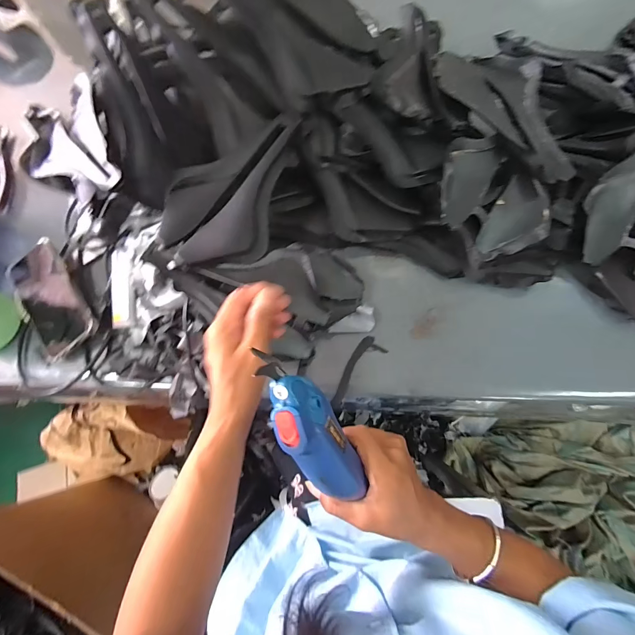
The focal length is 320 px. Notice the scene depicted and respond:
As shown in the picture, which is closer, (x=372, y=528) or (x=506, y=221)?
(x=372, y=528)

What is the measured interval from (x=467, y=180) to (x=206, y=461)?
42.5 centimetres

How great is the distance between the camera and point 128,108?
369 mm

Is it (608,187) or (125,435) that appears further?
(125,435)

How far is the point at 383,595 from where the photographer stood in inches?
14.47

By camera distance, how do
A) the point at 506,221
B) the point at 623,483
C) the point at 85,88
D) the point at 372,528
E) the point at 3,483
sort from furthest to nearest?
the point at 3,483
the point at 623,483
the point at 85,88
the point at 506,221
the point at 372,528

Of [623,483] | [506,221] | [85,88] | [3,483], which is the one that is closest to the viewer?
[506,221]

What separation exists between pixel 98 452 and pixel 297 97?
1150 mm

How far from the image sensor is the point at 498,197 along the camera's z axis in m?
0.405

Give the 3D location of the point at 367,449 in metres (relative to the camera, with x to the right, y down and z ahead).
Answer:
(0.042, 0.109, 0.267)

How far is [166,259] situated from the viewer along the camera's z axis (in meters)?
0.404

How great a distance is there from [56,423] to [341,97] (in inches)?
44.00

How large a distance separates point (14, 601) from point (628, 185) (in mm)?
1196

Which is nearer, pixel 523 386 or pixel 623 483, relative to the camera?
pixel 523 386

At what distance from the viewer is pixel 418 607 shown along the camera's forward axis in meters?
0.307

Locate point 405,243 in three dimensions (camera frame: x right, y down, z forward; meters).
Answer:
(0.124, -0.104, 0.452)

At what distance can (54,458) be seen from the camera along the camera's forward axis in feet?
3.777

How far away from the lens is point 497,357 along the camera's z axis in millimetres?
569

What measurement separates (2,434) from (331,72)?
5.809 feet

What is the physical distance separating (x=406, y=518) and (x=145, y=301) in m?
0.398

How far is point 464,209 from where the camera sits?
0.394 meters

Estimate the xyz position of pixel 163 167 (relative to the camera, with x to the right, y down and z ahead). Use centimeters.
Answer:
(-20.7, -20.1, 43.2)

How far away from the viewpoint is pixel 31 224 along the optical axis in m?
0.530
